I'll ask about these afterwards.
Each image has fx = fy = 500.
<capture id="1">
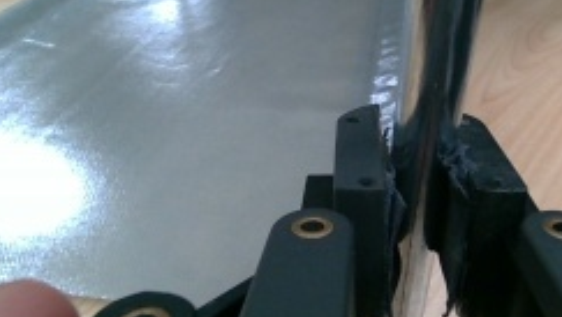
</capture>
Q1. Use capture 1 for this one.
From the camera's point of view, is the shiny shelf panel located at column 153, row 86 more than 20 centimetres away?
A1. yes

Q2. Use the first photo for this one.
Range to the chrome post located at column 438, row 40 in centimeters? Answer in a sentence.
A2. The camera depth at the chrome post located at column 438, row 40 is 7.4 centimetres.

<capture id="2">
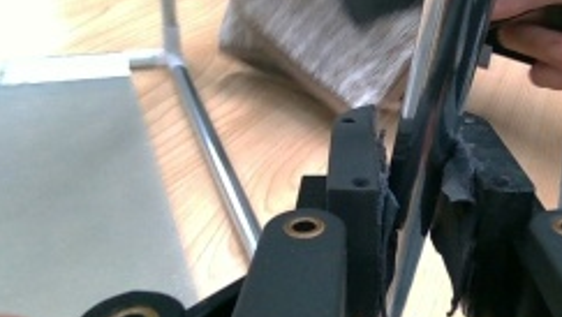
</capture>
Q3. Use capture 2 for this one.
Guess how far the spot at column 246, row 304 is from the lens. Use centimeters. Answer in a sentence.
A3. The spot at column 246, row 304 has a depth from the camera of 6.1 centimetres.

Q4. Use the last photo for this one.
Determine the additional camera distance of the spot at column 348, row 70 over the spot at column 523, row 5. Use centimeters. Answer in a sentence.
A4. Measured from the camera, the spot at column 348, row 70 sits behind the spot at column 523, row 5 by 5.5 centimetres.

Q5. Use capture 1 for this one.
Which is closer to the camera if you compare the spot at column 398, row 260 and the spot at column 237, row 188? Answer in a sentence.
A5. Between the spot at column 398, row 260 and the spot at column 237, row 188, the lens is nearest to the spot at column 398, row 260.

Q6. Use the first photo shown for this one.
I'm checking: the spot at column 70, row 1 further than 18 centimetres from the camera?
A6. yes

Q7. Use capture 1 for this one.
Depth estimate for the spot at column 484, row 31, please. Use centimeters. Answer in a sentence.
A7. The range from the camera to the spot at column 484, row 31 is 32.9 centimetres.

